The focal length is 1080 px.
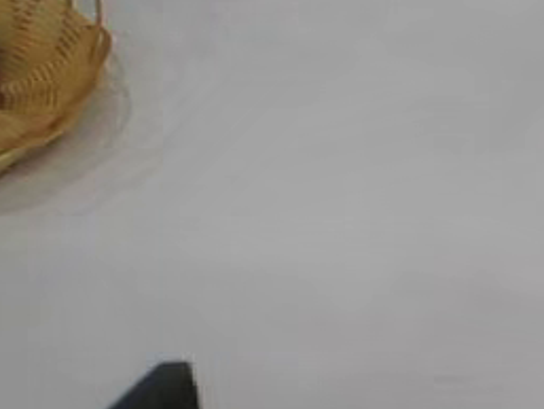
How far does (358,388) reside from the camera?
370 millimetres

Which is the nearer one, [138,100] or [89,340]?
[89,340]

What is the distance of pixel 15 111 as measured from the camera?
1.492ft

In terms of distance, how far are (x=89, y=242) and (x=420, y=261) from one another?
0.124 m

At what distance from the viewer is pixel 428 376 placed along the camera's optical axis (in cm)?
36.9

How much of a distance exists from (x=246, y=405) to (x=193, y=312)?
43mm

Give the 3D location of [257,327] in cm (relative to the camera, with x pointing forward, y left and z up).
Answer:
(39.0, 0.5, -4.3)

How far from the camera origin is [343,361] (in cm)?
37.7

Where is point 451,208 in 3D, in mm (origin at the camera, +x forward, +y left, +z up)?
(414, -69, -2)

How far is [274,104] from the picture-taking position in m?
0.460

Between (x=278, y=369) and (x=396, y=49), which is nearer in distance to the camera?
(x=278, y=369)

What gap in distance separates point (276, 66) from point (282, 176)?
0.212 ft

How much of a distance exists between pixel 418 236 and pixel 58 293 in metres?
0.131

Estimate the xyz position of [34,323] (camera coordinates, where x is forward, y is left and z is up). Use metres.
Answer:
(0.403, 0.082, -0.041)

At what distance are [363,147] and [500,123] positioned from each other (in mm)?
58

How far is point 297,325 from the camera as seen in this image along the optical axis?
0.389 meters

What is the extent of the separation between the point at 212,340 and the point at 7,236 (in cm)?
9.4

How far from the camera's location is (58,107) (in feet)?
1.430

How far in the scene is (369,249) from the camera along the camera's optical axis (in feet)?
1.332

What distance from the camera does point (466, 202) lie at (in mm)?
415
